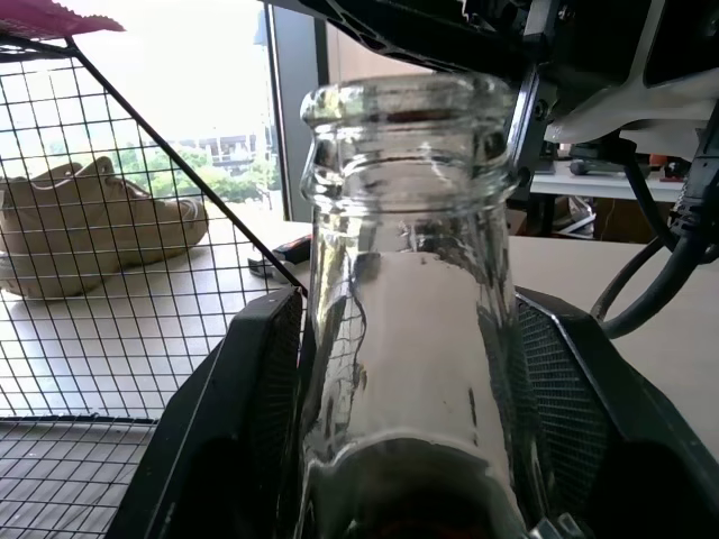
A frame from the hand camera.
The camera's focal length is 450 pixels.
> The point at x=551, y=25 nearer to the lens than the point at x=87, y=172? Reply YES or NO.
YES
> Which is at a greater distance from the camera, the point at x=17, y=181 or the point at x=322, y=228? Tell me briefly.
The point at x=17, y=181 is the more distant one.
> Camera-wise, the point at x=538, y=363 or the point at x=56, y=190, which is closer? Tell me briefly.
The point at x=538, y=363 sits closer.
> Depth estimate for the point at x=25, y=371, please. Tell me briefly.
32.1 cm from the camera.
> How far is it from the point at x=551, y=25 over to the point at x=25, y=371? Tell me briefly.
Looks like 38.7 cm.
